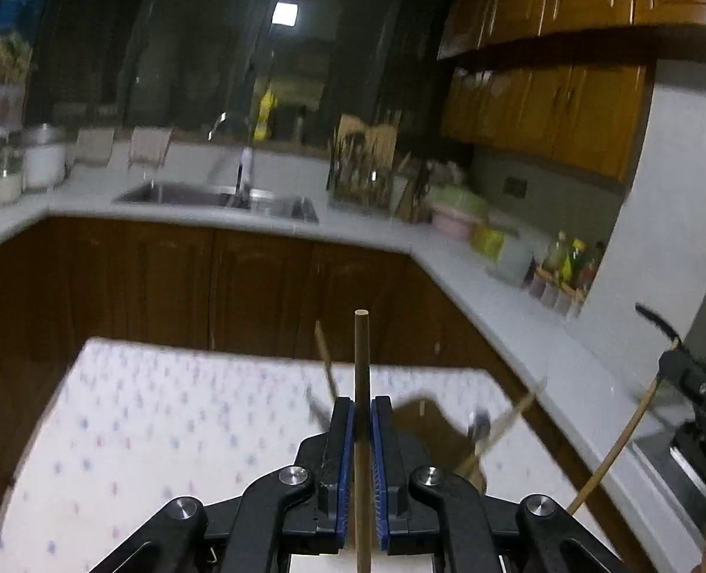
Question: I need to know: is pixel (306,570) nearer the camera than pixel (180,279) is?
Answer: yep

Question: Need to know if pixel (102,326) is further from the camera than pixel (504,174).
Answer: nope

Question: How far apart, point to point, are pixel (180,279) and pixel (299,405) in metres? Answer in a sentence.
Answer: A straight line from pixel (180,279) to pixel (299,405) would be 0.91 m long.

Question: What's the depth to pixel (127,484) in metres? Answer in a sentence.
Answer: The scene depth at pixel (127,484) is 0.31 m.

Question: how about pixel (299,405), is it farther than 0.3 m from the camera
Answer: yep

